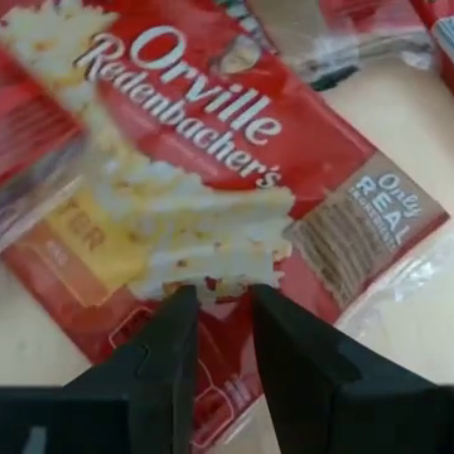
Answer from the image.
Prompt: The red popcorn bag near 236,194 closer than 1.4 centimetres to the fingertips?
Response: nope

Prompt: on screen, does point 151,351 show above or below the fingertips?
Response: below

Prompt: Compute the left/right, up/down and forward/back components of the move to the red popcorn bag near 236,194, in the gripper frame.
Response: right: 0.4 centimetres, then up: 2.3 centimetres, then forward: 2.2 centimetres

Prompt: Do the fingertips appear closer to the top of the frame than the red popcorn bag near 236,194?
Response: nope

